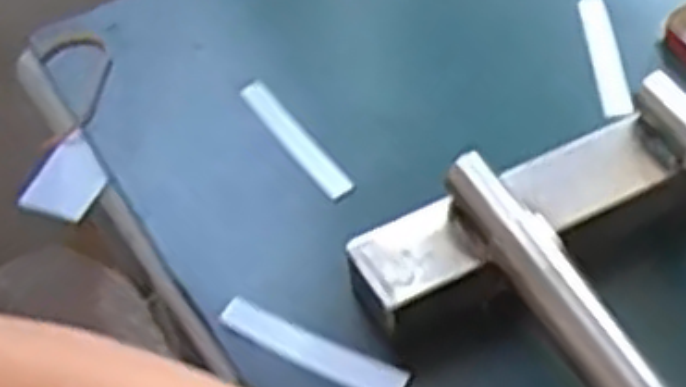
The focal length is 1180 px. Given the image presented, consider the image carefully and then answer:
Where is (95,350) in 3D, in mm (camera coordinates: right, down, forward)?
(-62, 40, 302)

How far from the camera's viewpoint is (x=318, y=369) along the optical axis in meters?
0.45

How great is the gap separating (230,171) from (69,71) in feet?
0.35

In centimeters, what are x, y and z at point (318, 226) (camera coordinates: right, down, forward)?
(-1.0, 1.4, 49.9)

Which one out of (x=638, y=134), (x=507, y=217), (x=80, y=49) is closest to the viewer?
(x=507, y=217)

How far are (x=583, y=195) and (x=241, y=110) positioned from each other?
0.16 metres

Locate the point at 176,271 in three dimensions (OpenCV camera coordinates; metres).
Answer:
(-0.068, 0.032, 0.486)

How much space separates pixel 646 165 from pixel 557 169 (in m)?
0.04

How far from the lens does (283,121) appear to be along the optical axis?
543mm

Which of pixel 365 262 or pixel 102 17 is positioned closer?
pixel 365 262

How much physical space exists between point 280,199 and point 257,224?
0.02 metres

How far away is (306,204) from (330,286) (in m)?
0.04

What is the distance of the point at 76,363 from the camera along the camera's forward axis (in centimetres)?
29.6

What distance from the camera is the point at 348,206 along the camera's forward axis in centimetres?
50.7

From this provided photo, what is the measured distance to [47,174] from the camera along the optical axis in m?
0.53

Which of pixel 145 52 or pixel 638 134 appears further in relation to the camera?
pixel 145 52

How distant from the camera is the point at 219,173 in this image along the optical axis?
1.690 feet

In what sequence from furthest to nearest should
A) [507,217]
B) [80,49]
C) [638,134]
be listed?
[80,49]
[638,134]
[507,217]

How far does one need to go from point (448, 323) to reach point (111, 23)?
0.759 ft

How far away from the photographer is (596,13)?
0.58m

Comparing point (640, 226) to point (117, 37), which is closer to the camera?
point (640, 226)

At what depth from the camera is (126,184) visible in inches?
20.43

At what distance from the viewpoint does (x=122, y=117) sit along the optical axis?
54.6 centimetres
